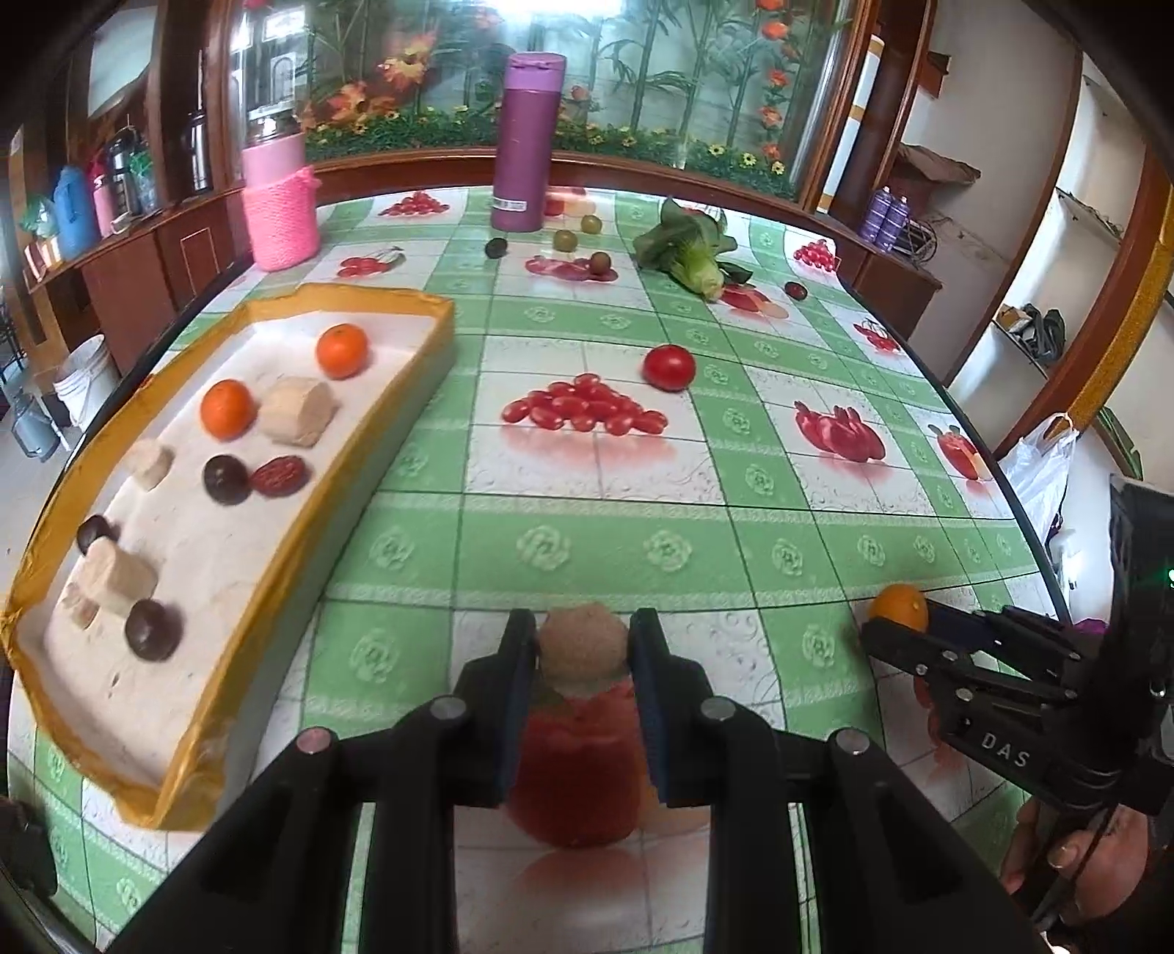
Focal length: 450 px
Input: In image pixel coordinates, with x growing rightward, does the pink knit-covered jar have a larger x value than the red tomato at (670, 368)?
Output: no
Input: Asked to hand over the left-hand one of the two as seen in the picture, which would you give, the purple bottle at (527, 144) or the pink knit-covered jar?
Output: the pink knit-covered jar
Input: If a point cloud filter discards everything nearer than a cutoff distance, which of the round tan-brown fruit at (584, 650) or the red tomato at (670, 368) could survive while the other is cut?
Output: the red tomato
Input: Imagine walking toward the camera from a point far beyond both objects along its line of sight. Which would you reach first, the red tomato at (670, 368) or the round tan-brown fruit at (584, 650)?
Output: the red tomato
